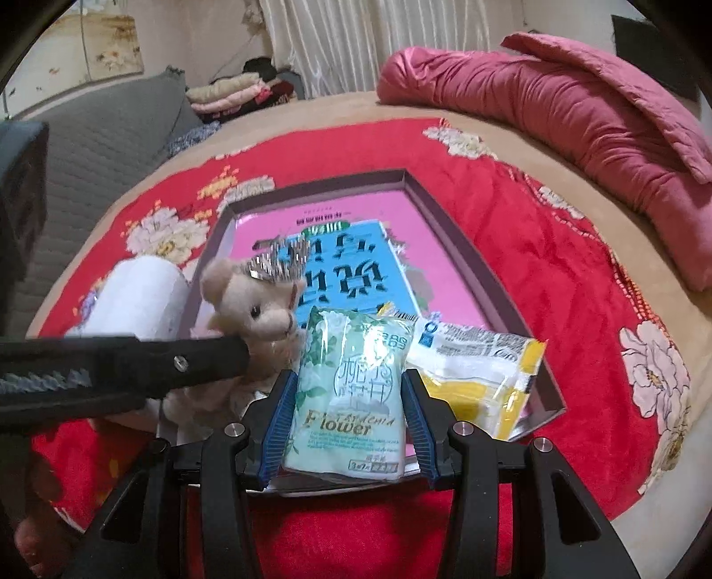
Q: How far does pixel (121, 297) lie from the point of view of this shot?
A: Approx. 15.1 centimeters
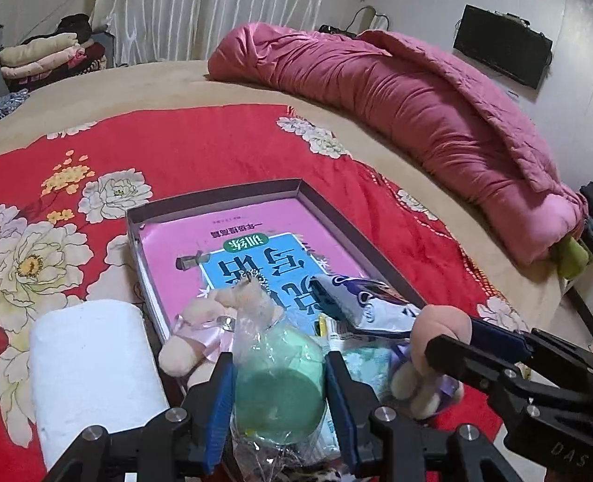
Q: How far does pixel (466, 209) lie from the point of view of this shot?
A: Approx. 54.4 centimeters
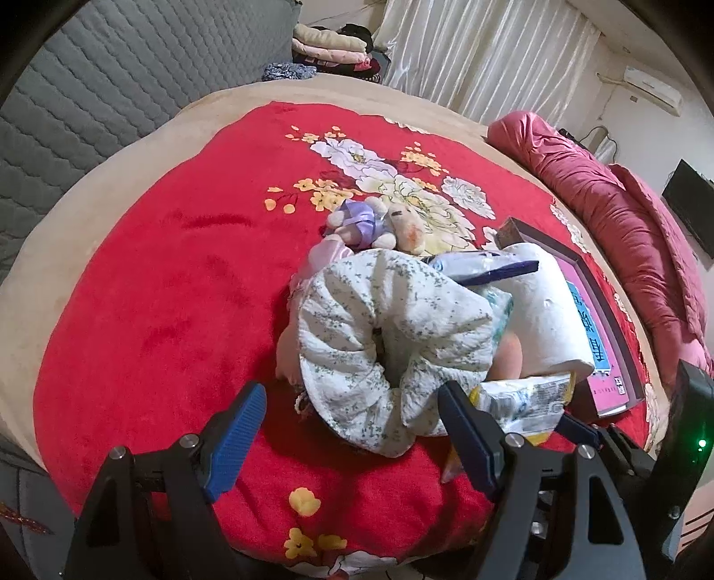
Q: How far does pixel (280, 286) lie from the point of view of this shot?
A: Approx. 20.7 centimeters
